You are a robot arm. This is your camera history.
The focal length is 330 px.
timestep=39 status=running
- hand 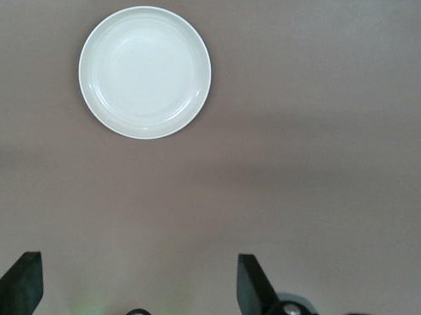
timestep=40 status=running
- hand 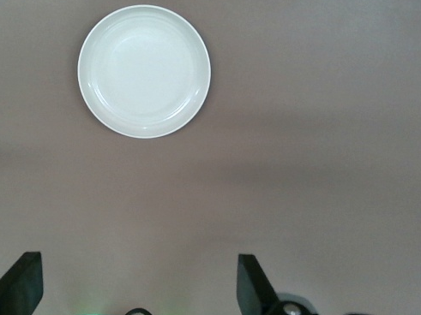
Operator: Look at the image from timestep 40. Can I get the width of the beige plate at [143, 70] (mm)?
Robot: 200 millimeters
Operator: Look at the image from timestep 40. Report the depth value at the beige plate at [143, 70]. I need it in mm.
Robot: 513 millimeters
